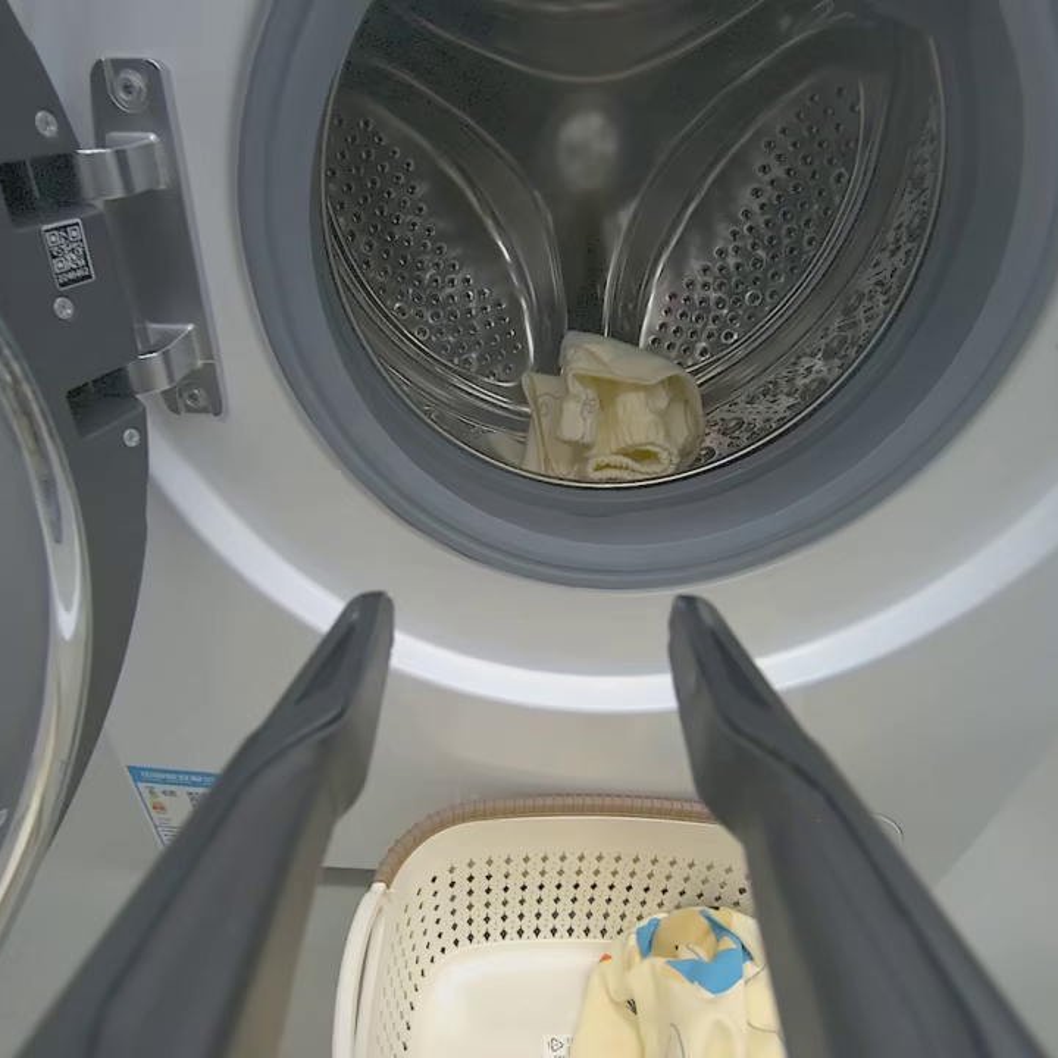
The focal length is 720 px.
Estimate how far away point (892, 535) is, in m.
0.372
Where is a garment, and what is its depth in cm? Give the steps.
Location: (617, 416)
Edges: (529, 404), (703, 413)
Size in pixels = √((703 − 529)² + (413 − 404)²) = 174 px
Real size ≈ 11.5 cm
Depth = focal length × real size / size in pixels = 720 × 11.5 / 174 = 47.6 cm
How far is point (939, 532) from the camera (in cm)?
36.8
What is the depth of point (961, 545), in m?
0.371
